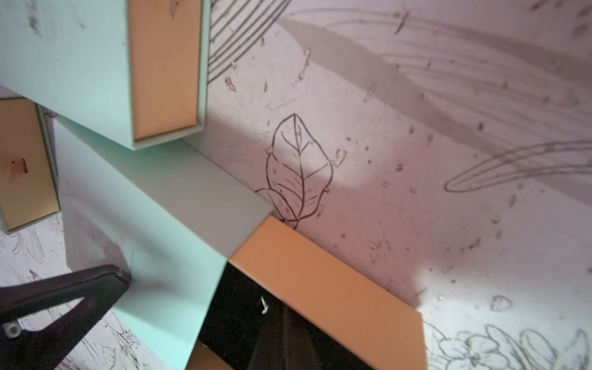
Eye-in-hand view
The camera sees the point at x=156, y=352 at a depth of 12.5cm.
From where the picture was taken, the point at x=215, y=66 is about 9.6cm away.
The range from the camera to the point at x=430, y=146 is 7.8cm.
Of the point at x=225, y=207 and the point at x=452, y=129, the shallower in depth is the point at x=452, y=129.
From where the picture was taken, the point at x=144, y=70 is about 7.3cm away.
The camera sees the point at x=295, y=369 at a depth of 6.4cm.
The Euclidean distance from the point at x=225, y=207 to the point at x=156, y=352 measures 8.9cm.
